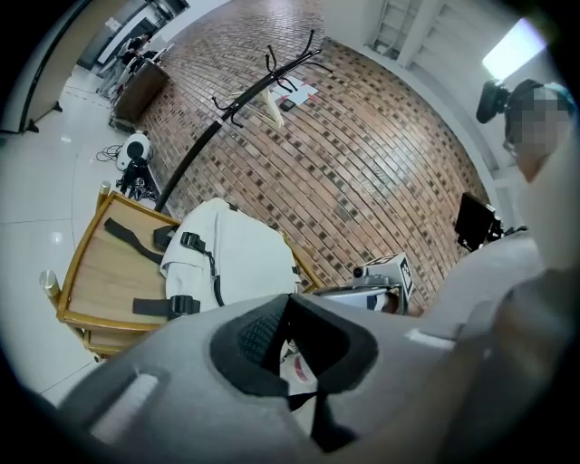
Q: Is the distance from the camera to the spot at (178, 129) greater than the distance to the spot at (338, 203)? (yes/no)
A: yes
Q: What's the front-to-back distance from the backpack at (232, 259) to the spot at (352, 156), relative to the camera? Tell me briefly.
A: Approximately 0.488 m.
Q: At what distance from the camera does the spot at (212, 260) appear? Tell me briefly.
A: Maybe 0.246 m.
